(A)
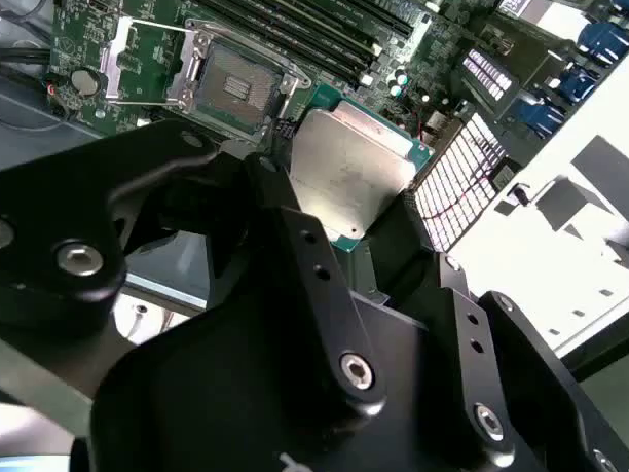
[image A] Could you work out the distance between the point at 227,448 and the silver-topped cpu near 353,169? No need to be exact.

11 centimeters

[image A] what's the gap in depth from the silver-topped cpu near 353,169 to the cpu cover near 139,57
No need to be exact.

16 centimeters

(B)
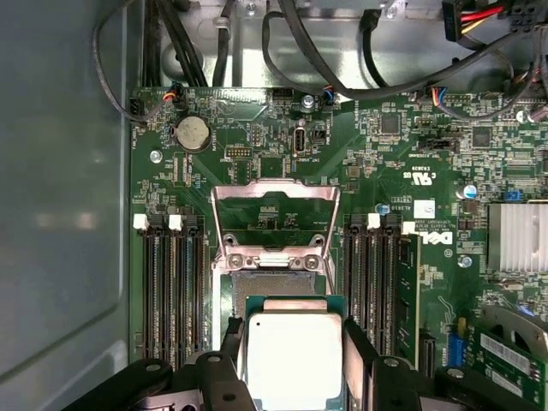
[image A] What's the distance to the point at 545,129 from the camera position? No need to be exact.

21 centimeters

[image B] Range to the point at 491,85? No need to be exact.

22 centimeters

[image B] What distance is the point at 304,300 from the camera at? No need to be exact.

15 centimeters

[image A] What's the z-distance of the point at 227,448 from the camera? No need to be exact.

6 centimeters

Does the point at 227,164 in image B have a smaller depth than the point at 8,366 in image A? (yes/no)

no

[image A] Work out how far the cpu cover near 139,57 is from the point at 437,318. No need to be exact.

32 centimeters

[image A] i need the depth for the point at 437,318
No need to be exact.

10 centimeters

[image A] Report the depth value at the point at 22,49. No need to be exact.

32 centimeters

